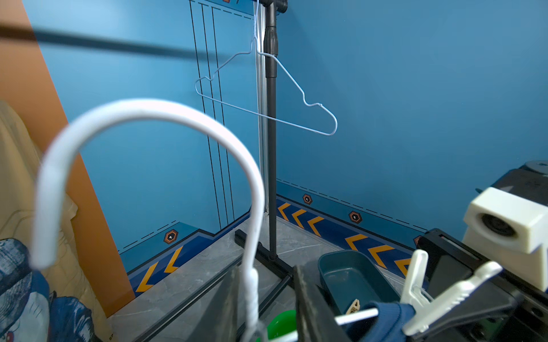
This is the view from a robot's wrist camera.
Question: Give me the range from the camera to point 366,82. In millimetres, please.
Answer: Roughly 562 millimetres.

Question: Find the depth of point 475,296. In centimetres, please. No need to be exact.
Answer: It's roughly 15 centimetres from the lens.

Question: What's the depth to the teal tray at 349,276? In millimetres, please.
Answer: The depth is 602 millimetres.

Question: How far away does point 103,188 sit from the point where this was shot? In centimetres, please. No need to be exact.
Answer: 46 centimetres or so.

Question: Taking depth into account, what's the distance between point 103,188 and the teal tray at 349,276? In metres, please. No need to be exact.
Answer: I get 0.72 metres.

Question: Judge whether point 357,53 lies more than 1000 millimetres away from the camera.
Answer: no

